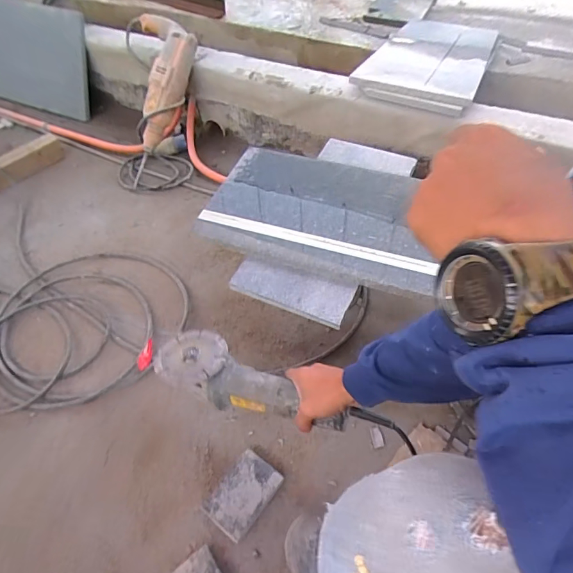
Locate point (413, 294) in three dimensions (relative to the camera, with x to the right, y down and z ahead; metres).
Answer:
(0.198, 0.013, 0.646)

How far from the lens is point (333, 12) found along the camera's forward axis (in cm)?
143.9

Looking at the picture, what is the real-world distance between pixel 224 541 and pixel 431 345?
457 mm

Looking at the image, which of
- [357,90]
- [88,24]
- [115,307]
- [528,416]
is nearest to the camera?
[528,416]

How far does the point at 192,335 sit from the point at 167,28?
0.884m

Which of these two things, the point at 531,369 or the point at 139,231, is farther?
the point at 139,231

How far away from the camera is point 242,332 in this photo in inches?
33.85

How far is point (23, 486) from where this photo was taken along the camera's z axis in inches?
26.74

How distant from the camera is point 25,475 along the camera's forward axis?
687mm

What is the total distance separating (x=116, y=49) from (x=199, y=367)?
1.021m

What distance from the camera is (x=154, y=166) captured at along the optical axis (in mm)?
1179

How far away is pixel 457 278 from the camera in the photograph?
21.4 cm

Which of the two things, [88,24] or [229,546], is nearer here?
[229,546]

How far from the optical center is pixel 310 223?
2.415ft

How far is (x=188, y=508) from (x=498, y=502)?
59.5 centimetres

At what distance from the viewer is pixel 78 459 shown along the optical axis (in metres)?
0.699

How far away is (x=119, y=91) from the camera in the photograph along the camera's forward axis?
128.7cm

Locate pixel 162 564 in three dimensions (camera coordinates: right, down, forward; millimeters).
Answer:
(-183, 412, 612)

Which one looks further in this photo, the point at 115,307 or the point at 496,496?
the point at 115,307

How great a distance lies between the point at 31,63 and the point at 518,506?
1.656 meters

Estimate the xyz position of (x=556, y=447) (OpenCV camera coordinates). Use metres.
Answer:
(0.110, 0.065, 0.168)

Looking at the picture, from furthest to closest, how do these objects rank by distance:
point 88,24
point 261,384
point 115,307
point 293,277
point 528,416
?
point 88,24, point 115,307, point 293,277, point 261,384, point 528,416

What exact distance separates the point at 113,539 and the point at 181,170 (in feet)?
2.946
